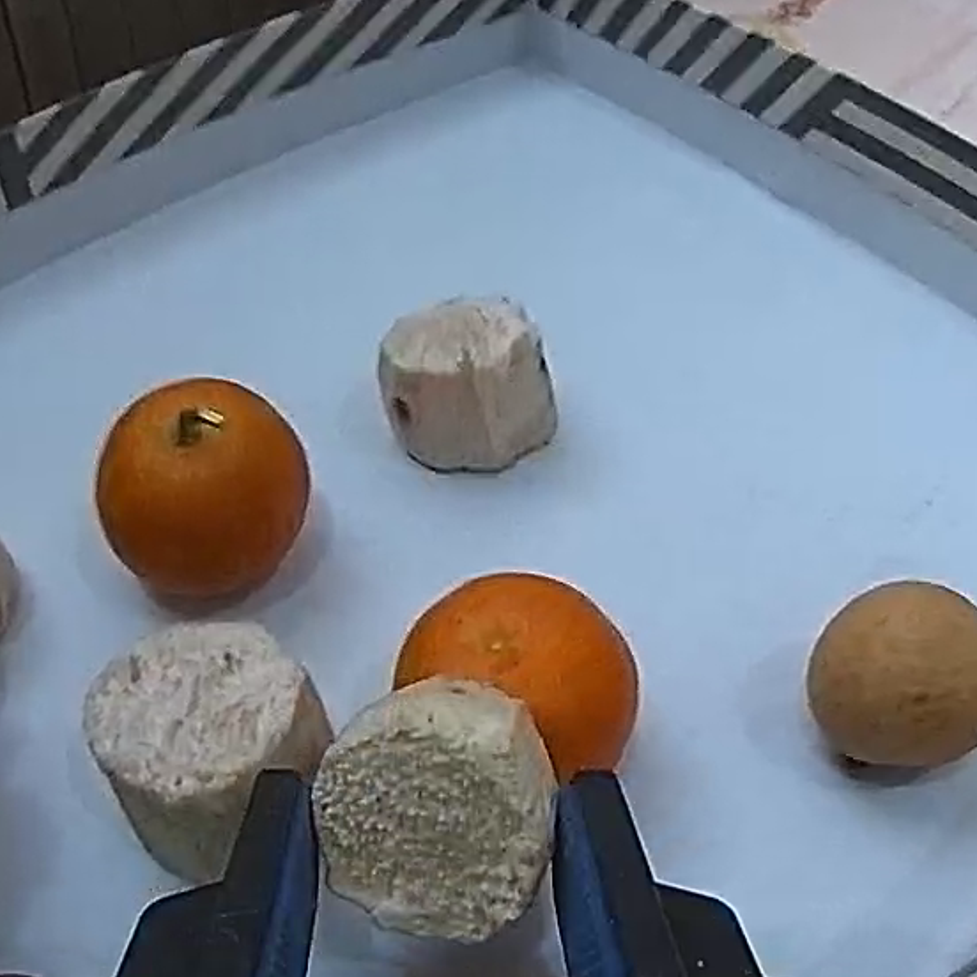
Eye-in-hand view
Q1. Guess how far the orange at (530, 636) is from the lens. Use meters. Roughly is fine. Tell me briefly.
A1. I'd say 0.13 meters.

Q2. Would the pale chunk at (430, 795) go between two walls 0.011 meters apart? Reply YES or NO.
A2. NO

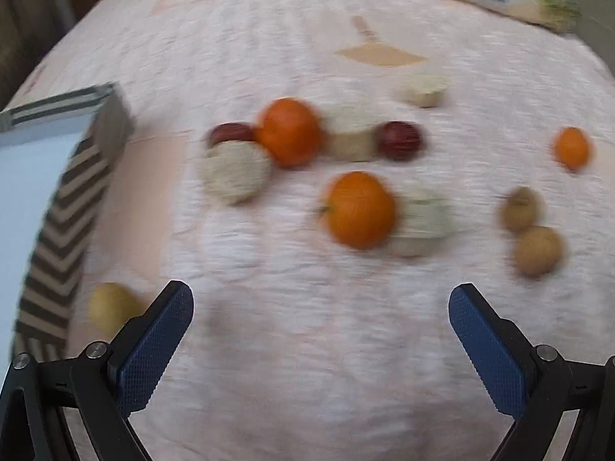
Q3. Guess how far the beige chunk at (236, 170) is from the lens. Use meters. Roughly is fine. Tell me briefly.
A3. I'd say 0.14 meters.

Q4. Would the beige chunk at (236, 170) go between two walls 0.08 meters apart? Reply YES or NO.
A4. YES

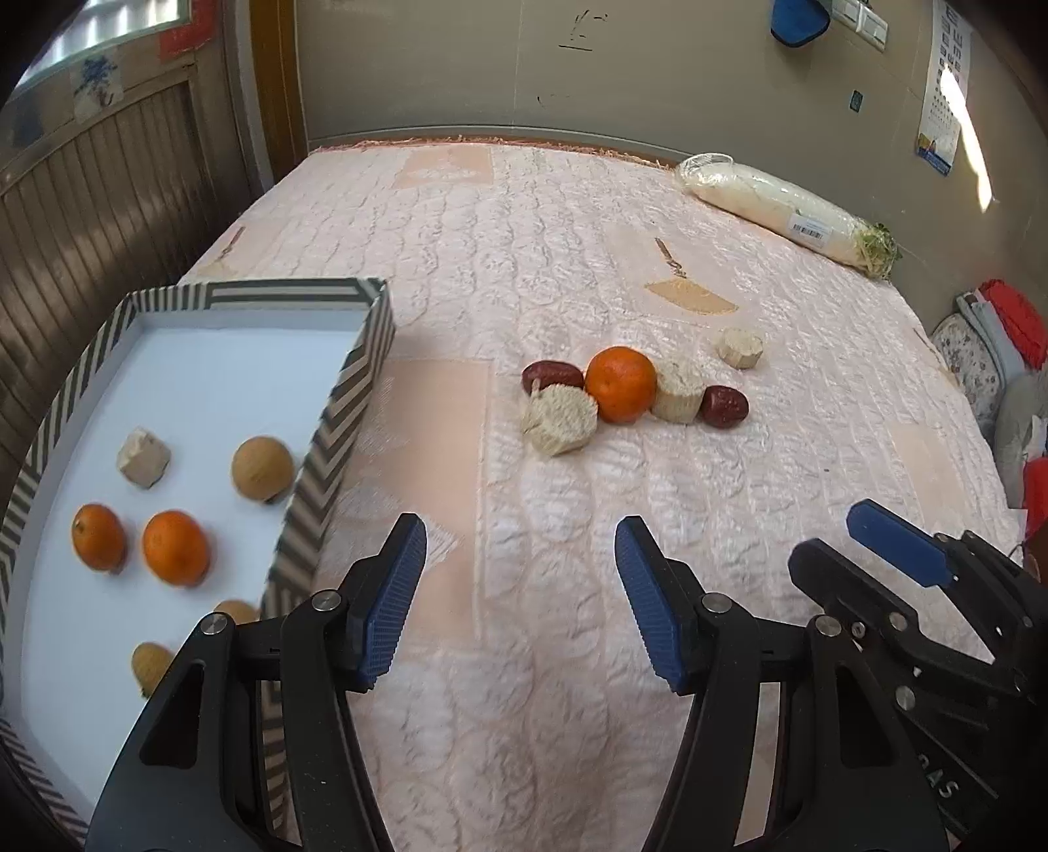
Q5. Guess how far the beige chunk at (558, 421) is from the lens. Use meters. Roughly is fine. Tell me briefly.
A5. I'd say 0.17 meters.

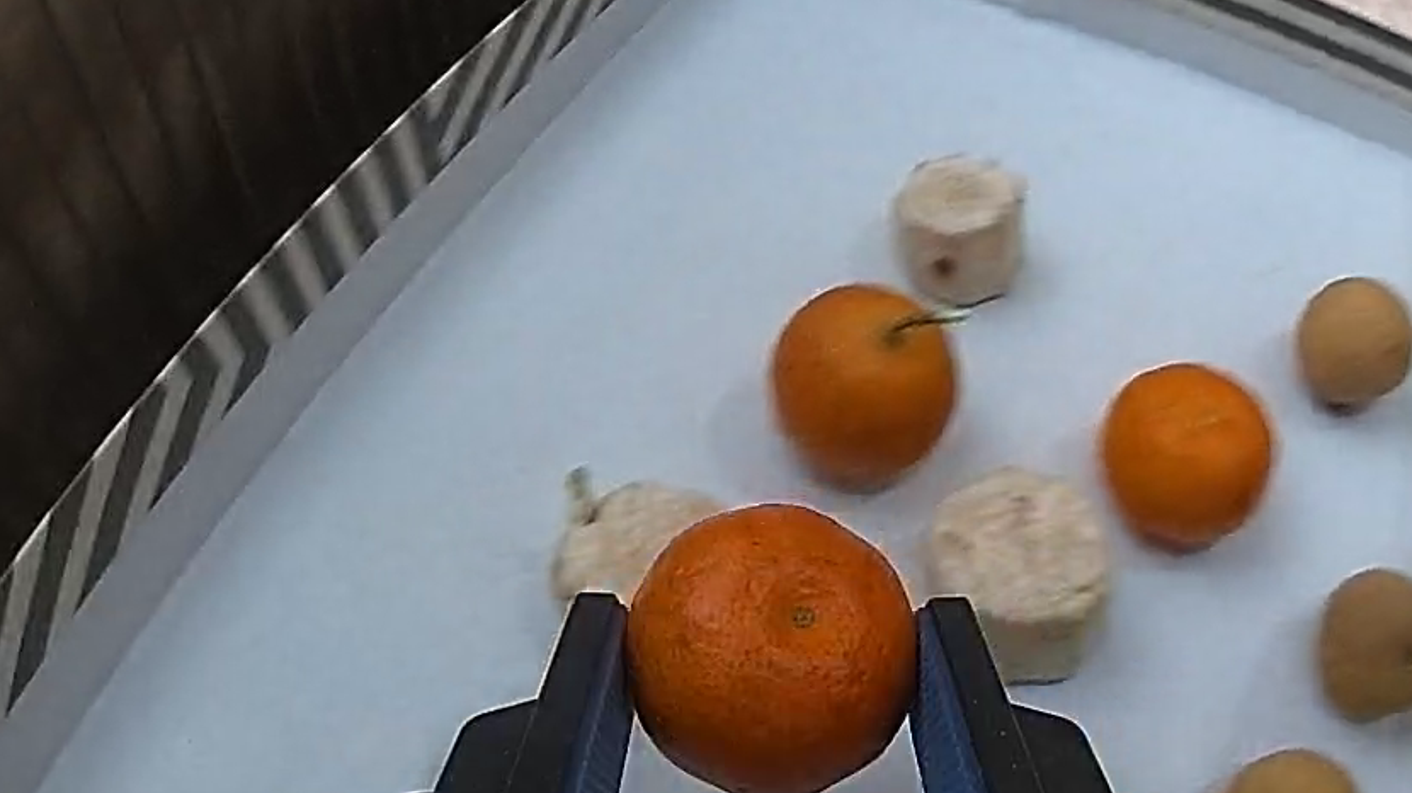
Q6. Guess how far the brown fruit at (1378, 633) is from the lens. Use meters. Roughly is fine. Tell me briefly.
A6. I'd say 0.15 meters.

